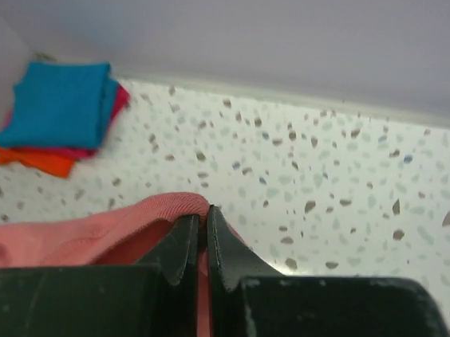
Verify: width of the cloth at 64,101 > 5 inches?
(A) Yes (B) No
A
